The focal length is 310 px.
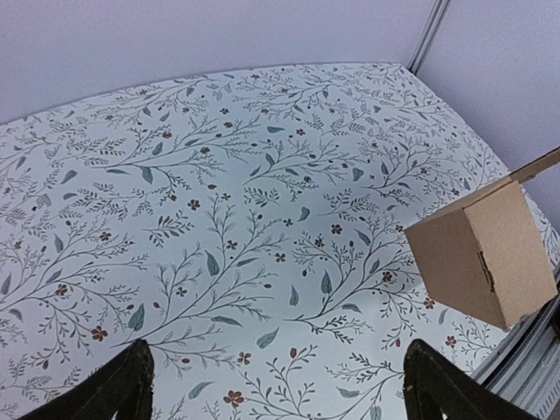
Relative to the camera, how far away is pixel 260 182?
449mm

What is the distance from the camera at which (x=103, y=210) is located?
1.230 ft

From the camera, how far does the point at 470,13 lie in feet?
2.004

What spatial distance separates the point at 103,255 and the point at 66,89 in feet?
1.223

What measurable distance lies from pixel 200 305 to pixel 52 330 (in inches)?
7.28

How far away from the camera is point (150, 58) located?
0.515 meters

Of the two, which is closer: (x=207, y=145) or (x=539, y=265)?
(x=539, y=265)

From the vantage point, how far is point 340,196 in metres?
0.460

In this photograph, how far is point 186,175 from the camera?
43.3cm

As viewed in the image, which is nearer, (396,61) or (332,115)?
(332,115)

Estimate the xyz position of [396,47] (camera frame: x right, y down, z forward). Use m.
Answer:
(0.339, -0.471, 0.767)

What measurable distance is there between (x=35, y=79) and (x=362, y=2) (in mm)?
728

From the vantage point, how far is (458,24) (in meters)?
0.659

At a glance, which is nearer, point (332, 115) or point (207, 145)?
point (207, 145)

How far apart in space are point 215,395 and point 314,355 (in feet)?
0.385

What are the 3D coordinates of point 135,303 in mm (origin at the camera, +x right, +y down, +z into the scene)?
(-165, 107, 315)

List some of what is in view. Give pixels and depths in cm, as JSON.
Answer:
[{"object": "table", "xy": [173, 172], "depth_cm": 43.3}]

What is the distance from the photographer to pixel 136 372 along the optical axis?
0.089m
